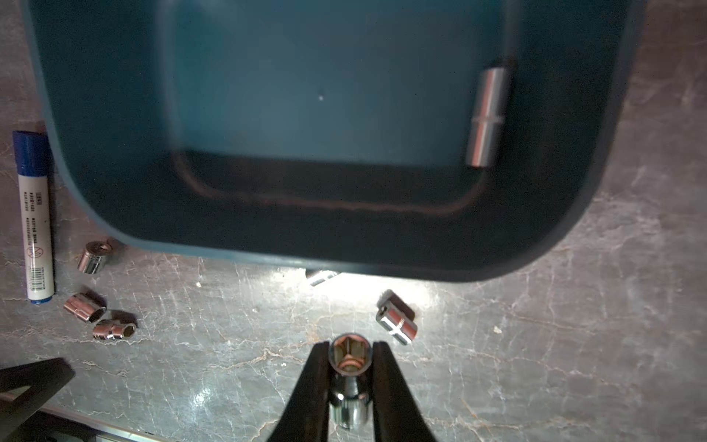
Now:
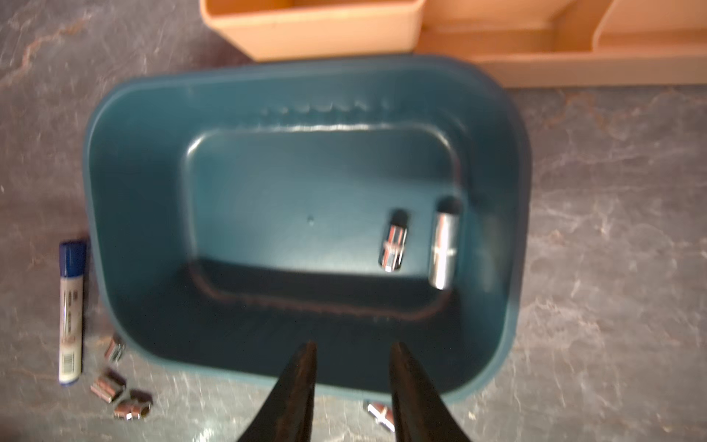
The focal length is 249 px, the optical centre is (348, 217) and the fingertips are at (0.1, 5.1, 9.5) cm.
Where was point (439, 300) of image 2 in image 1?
[474, 189]
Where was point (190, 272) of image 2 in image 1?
[173, 161]
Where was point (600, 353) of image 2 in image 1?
[656, 254]
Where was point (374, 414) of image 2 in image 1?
[389, 325]
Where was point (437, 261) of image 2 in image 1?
[479, 133]
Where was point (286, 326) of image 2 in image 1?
[290, 219]
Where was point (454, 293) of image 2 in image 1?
[497, 175]
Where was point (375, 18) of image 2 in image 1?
out of view
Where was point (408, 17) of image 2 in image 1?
out of view
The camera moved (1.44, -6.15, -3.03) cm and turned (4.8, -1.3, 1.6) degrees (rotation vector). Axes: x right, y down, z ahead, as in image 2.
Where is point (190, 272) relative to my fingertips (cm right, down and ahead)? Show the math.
Match in image 1: (173, 161)
Lens distortion: small, but non-square pixels can throw off triangulation
Estimated depth ~ 21.4 cm
Right of the camera ~ -13.7 cm
Down from the camera ~ 4.4 cm
Offset = (right, down, depth) - fingertips = (-13.7, 4.4, 21.4) - (0.1, 5.1, 9.5) = (-13.8, -0.7, 11.9) cm
Between the fingers? no
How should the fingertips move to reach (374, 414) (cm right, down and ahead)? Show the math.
Match in image 1: (389, 325)
Lens distortion: small, but non-square pixels can throw off triangulation
Estimated depth ~ 21.2 cm
Right of the camera ~ 2.2 cm
Down from the camera ~ 15.8 cm
Offset = (right, down, depth) - fingertips = (2.2, 15.8, 21.2) - (0.1, 5.1, 9.5) = (2.1, 10.7, 11.7) cm
Between the fingers? no
